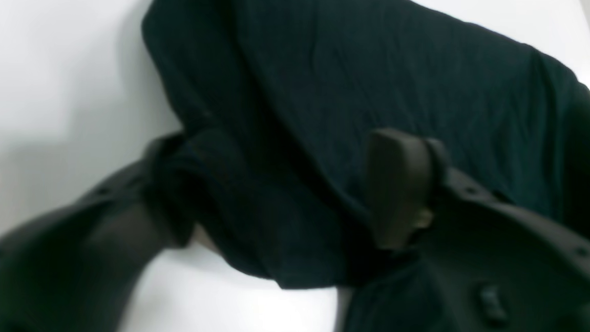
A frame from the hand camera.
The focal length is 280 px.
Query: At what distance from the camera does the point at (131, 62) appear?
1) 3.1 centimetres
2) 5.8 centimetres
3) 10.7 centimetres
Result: 3) 10.7 centimetres
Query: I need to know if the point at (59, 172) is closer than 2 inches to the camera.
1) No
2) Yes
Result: 1) No
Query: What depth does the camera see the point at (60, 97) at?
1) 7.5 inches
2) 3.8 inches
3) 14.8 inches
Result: 2) 3.8 inches
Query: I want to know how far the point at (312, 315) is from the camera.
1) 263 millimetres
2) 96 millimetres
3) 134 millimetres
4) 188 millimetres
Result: 3) 134 millimetres
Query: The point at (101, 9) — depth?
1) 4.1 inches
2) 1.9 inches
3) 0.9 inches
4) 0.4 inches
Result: 1) 4.1 inches
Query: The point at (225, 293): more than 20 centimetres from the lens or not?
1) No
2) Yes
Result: 1) No
